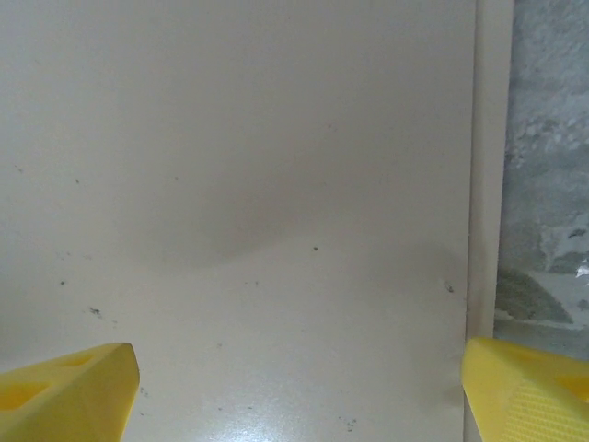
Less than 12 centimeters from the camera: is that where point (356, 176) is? Yes
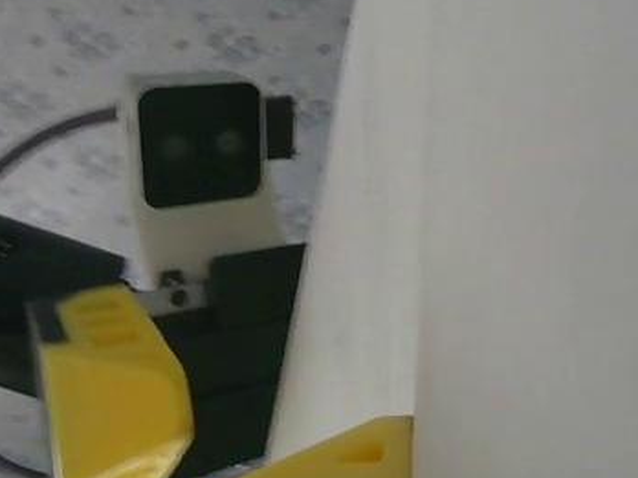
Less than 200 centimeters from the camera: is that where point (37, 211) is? Yes
